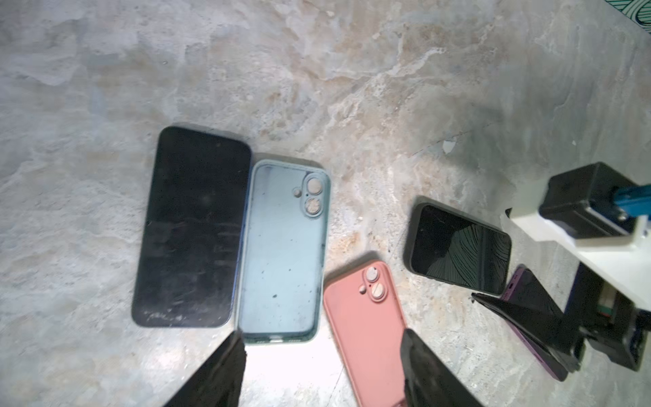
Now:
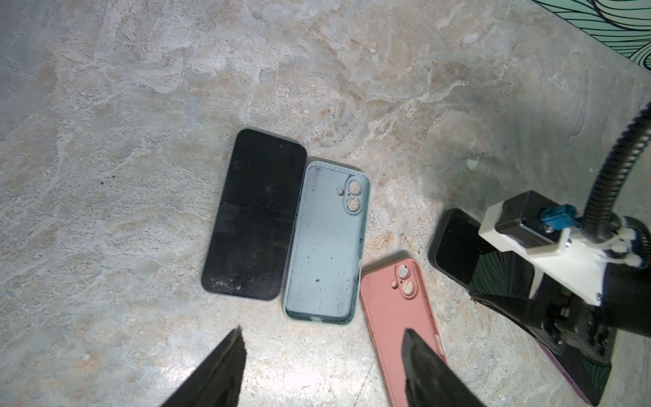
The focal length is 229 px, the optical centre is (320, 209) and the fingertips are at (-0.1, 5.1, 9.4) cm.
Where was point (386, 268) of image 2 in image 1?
[354, 273]
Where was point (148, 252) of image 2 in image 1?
[60, 289]
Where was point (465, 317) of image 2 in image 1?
[438, 312]
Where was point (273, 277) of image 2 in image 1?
[220, 301]
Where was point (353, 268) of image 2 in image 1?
[315, 277]
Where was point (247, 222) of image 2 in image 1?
[182, 242]
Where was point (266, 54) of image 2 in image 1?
[192, 25]
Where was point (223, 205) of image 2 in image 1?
[150, 224]
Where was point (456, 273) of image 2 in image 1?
[430, 269]
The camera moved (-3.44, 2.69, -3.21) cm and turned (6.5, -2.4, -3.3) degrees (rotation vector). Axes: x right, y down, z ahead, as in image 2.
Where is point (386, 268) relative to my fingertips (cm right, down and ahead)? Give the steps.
In image 1: (354, 273)
Lens distortion: small
With the camera's turn undone = (354, 273) rotated by (-6.5, 2.4, 3.3) degrees = (361, 305)
Parallax in y = 305 - 268 = 37 px
Pixels from centre = 305 - 209 = 96 px
Depth = (focal length × move down - pixels from centre × move ahead) / parallax = (229 × 2.69 - 96 × (-3.21)) / 37 = (616.01 - (-308.16)) / 37 = 924.17 / 37 = 25.0 cm
Right of the camera ≈ 7.2 cm
Down from the camera ≈ 6.1 cm
From the fingertips = (right, down, depth) - fingertips = (7.2, 6.1, 25.0) - (-0.1, 5.1, 9.4) = (7.3, 1.0, 15.6) cm
Is that point where the fingertips would close? no
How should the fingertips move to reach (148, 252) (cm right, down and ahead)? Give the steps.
In image 1: (60, 289)
Lens distortion: small
With the camera's turn undone = (60, 289) rotated by (-6.5, 2.4, 3.3) degrees = (66, 300)
Parallax in x = 66 - 148 = -82 px
Pixels from centre = 66 - 320 = -254 px
Depth = (focal length × move right - pixels from centre × move ahead) / parallax = (229 × (-3.44) - (-254) × (-3.21)) / (-82) = (-787.76 - 815.34) / (-82) = -1603.1 / (-82) = 19.5 cm
Right of the camera ≈ -14.7 cm
Down from the camera ≈ 3.4 cm
From the fingertips = (right, down, depth) - fingertips = (-14.7, 3.4, 19.5) - (-0.1, 5.1, 9.4) = (-14.6, -1.7, 10.1) cm
Is that point where the fingertips would close? no
